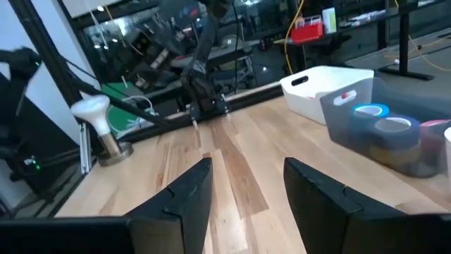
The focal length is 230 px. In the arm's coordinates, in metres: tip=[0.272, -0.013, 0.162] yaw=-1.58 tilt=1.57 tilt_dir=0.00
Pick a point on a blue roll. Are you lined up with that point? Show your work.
Blue roll: pixel (371, 111)
Spot straight below the gripper: below the image
Offset right in the image: about 0.204 m
Offset up in the image: about 0.281 m
Image right, in the arm's axes = (cos(yaw), sin(yaw)) = (cos(-1.58), sin(-1.58)) = (-0.009, -1.000)
Image up, in the arm's axes = (-sin(yaw), cos(yaw)) = (1.000, -0.009)
Move = offset right * image right + offset up * image up = 0.204 * (-0.009, -1.000) + 0.281 * (1.000, -0.009) = (0.279, -0.207) m
New position = tip + move = (0.272, -0.013) + (0.279, -0.207) = (0.551, -0.220) m
Distance to move = sqrt(0.279^2 + (-0.207)^2) = 0.347 m
Lined up (within 0.02 m)? 0.347 >= 0.02, so no
